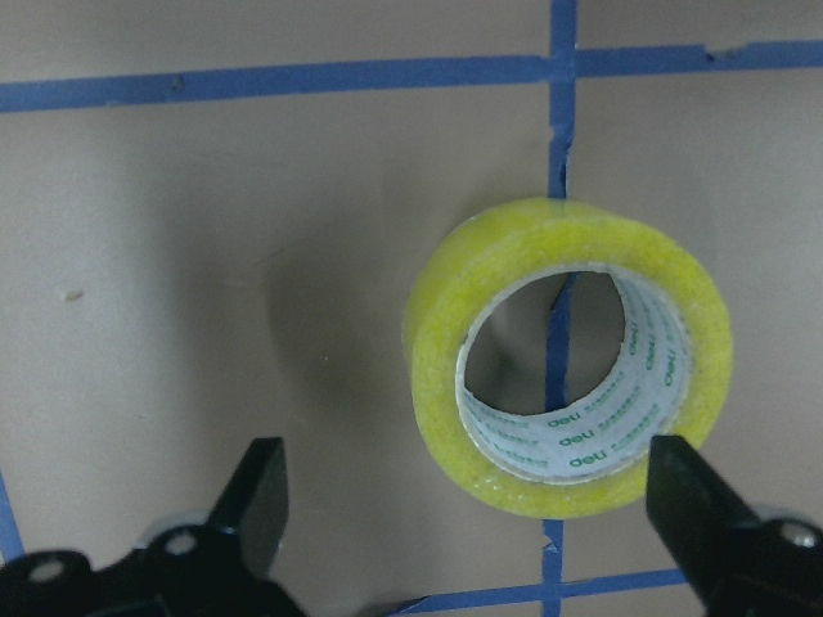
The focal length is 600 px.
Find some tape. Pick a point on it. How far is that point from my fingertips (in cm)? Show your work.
Where the fingertips would meet: pixel (465, 452), depth ≈ 15.9 cm
Tape: pixel (572, 462), depth ≈ 22.8 cm
Forward = object depth − fingertip depth = 22.8 − 15.9 = 6.9 cm
Right of the fingertips ≈ 4.6 cm
Down from the fingertips ≈ 2.0 cm
Total distance = √(forward² + right² + down²) = √(6.9² + 4.6² + 2.0²) = 8.5 cm
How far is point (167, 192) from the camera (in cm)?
22.0
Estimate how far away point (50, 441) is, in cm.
24.6
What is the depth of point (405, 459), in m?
0.263
